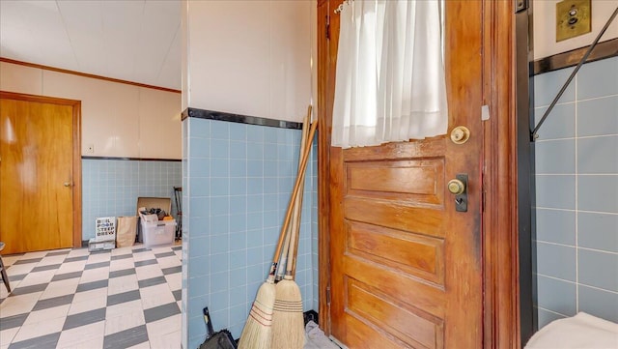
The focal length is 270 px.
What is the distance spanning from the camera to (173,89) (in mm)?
4121

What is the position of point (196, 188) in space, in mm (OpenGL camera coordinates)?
(-536, -64, -1296)

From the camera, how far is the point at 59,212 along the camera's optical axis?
337 centimetres

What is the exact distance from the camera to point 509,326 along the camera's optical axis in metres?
0.84

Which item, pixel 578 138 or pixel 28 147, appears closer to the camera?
pixel 578 138

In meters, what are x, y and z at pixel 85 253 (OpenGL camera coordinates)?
(-2.63, -0.93, -3.20)

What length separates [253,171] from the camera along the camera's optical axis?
1473mm

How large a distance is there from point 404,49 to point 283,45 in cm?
78

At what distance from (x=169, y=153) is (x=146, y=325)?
2.97m

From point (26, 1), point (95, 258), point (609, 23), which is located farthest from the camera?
point (95, 258)

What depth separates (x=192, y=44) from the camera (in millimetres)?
1293

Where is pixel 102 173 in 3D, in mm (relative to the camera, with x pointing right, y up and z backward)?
(-2739, 13, -3613)

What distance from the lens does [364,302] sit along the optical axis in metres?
1.31

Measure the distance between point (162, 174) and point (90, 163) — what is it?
2.82 ft

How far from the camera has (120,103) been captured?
3.75m

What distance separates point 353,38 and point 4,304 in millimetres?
2927

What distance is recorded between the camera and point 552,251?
82 cm

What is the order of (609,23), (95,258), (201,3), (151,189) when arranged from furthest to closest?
(151,189) > (95,258) > (201,3) > (609,23)

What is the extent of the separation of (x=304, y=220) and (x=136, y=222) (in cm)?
304

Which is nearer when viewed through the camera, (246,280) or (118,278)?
(246,280)

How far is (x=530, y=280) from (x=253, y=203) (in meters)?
1.18

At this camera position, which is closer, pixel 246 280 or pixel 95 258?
pixel 246 280

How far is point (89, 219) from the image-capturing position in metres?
3.51
